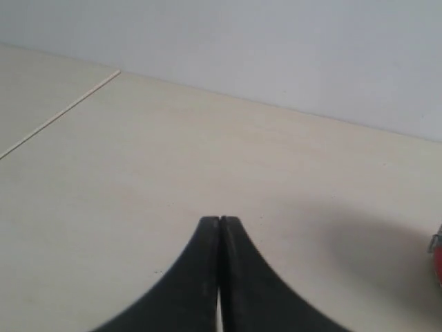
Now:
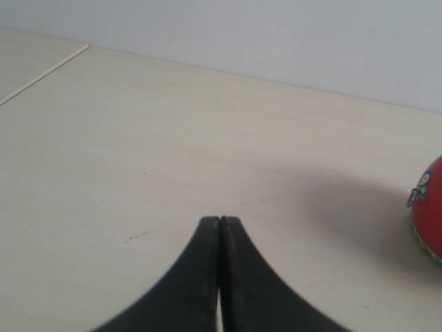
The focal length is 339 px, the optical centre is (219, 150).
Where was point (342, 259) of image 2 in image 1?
[362, 305]
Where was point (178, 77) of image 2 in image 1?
[203, 104]
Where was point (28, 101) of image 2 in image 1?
[63, 127]
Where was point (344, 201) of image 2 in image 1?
[365, 242]
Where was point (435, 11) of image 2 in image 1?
out of view
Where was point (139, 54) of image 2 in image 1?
[166, 80]
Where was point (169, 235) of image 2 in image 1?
hidden
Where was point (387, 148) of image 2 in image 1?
[410, 186]
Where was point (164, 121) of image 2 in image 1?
[188, 150]
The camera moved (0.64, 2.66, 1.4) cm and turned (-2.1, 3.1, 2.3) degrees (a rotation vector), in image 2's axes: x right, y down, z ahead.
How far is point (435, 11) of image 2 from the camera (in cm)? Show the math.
Same point in image 1: out of view, so can't triangulate
Estimated depth ≈ 55.0 cm
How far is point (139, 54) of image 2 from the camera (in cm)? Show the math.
Same point in image 1: (166, 80)
Lens distortion: small
With the camera's turn undone = (166, 80) rotated by (2.1, -3.1, -2.3) degrees = (143, 69)
Shift in y = 69 - 54 = 15 px
Pixels from centre = 69 - 150 = -81 px
Depth = (focal length × move down - pixels from centre × move ahead) / shift = (339 × 2.66 - (-81) × 1.4) / 15 = (901.74 - (-113.4)) / 15 = 1015.14 / 15 = 67.7 cm
